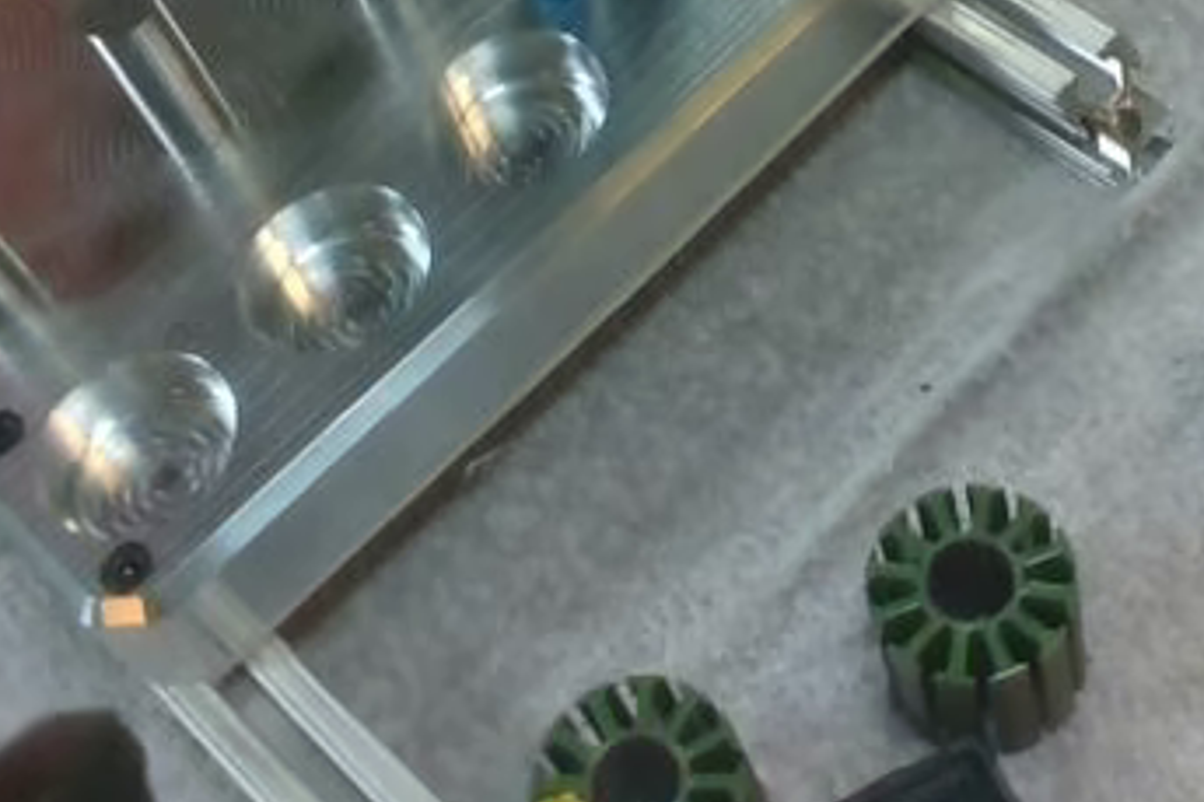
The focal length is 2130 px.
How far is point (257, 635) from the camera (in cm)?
42.4
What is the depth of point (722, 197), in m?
0.471
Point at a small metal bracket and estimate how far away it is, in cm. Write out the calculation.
Position in the image: (1020, 40)
Endpoints: (1012, 109), (1090, 15)
Span in the image = √((1090 - 1012)² + (109 - 15)²) = 122 px
Physical span ≈ 2.8 cm
Distance from the camera = focal length · physical span / span in the image = 2130 · 2.8 / 122 = 48.9 cm
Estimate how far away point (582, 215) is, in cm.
43.8
